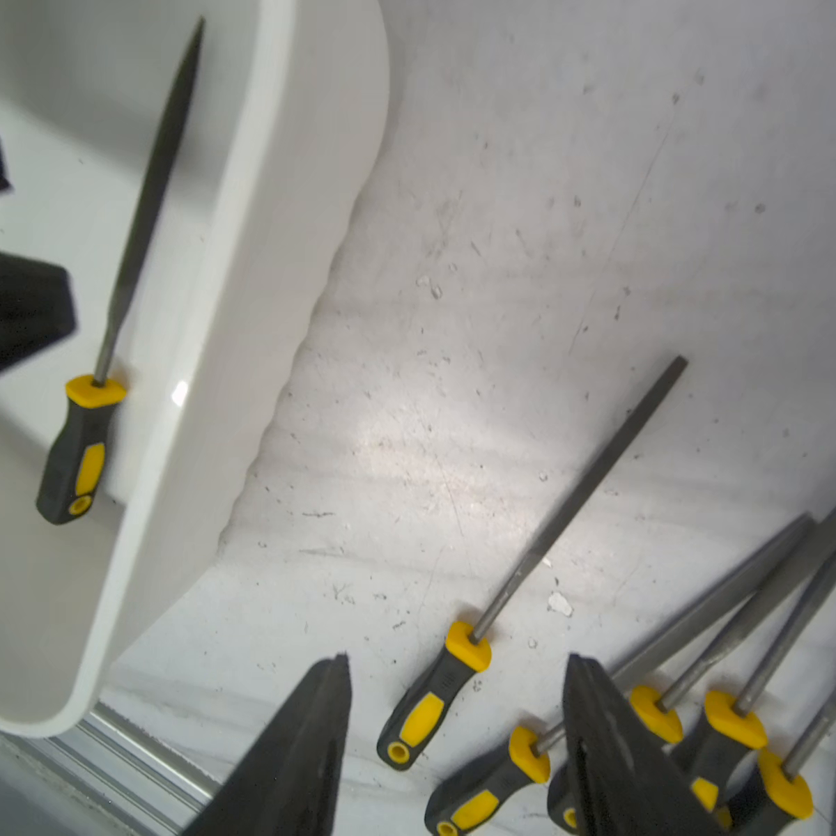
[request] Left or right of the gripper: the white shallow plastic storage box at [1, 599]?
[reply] left
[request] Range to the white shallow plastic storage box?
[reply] 17.2 centimetres
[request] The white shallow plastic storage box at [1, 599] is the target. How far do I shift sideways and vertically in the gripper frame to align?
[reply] left: 17.0 centimetres, then down: 4.5 centimetres
